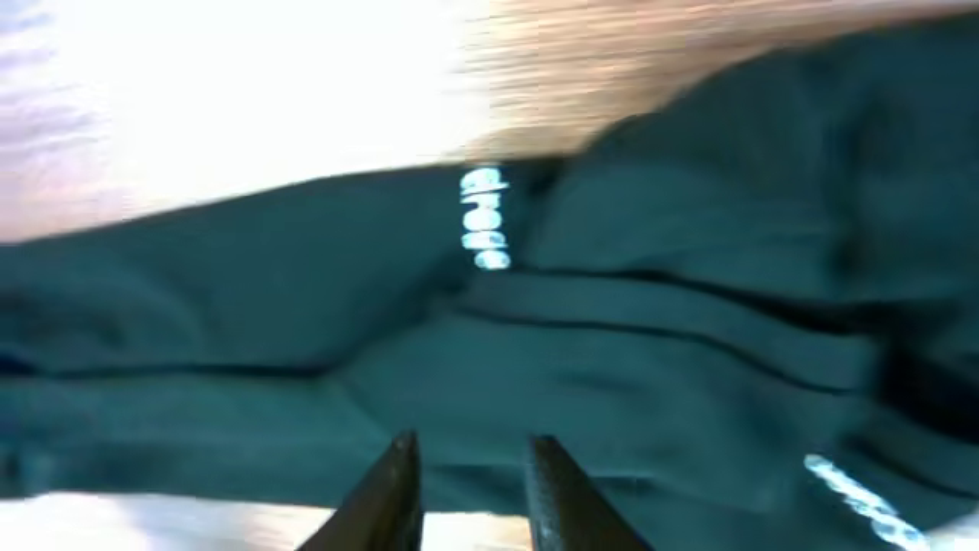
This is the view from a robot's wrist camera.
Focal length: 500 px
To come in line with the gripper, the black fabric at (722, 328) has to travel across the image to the left.
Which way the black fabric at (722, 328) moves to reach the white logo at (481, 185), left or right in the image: left.
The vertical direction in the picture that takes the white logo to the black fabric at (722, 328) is down.
